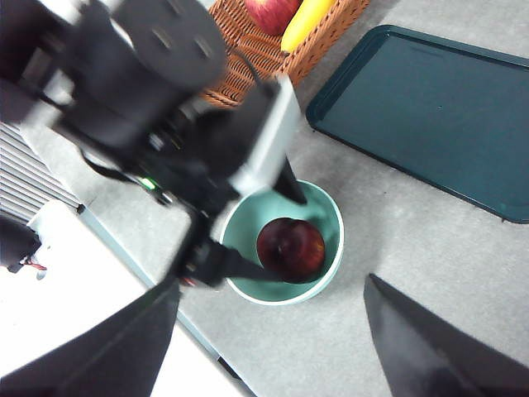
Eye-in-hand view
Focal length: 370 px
Q1. Sighting down the gripper, is the bowl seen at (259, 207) within 34 mm of that line?
1. No 2. Yes
A1. 1. No

Q2. Sighting down the gripper, is the banana within 50 mm of that line?
1. No 2. Yes
A2. 1. No

Q3. would 120 mm of forward travel leave the gripper short of the dark tray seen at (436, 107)
1. Yes 2. No
A3. 1. Yes

Q4. Along the gripper's forward direction, how far do the fingertips have left to the bowl?
1. 109 mm 2. 239 mm
A4. 2. 239 mm

